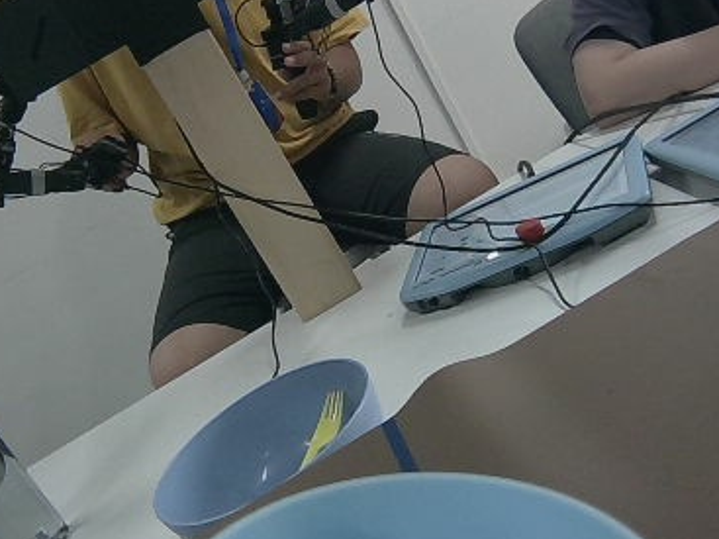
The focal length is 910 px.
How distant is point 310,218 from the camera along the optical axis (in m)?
1.100

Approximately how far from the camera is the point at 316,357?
1.072 metres

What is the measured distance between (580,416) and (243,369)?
72.0 cm

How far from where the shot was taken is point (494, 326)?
0.898 m

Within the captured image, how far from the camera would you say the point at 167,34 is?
43.33 inches

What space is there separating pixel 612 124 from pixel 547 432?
31.00 inches

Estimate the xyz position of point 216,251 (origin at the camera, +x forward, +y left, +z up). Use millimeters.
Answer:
(1477, 232, 29)

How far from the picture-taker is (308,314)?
120.8cm

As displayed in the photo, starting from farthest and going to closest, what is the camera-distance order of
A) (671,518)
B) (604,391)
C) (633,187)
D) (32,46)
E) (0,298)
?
(0,298)
(32,46)
(633,187)
(604,391)
(671,518)

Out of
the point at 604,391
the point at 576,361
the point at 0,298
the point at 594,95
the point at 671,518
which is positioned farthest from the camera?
the point at 0,298

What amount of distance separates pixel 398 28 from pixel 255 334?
136.9 centimetres

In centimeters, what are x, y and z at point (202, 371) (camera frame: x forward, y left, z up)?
(125.0, 21.5, -13.9)

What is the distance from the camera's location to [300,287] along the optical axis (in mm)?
1196

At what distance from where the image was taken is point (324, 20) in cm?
125.8

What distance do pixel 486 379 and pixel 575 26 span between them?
876mm

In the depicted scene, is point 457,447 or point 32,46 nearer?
point 457,447

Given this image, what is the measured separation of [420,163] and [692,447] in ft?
3.227

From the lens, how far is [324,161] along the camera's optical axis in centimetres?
154.1

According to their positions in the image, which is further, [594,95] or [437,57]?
[437,57]

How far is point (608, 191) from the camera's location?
97.2cm

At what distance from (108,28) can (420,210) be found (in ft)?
1.648

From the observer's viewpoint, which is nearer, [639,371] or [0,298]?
[639,371]

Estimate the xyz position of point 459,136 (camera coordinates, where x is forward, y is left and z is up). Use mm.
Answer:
(2497, -274, 367)
